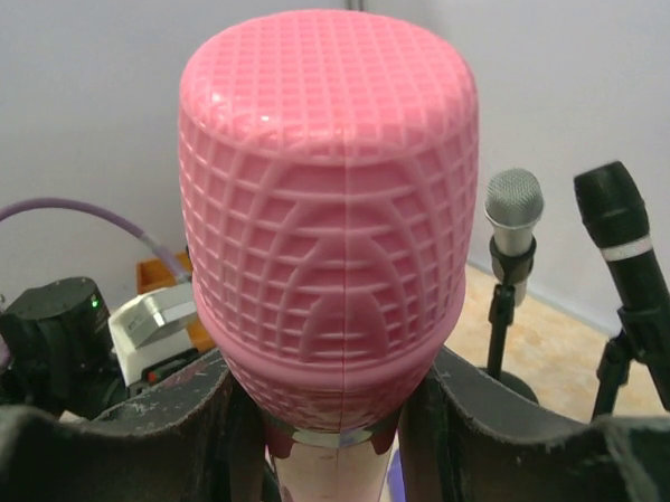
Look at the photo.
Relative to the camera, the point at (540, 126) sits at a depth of 67.9cm.
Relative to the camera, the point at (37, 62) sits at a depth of 65.3cm.
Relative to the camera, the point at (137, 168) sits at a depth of 77.6cm.
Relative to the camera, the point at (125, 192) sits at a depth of 78.1cm.
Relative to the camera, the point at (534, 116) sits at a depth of 68.2cm.
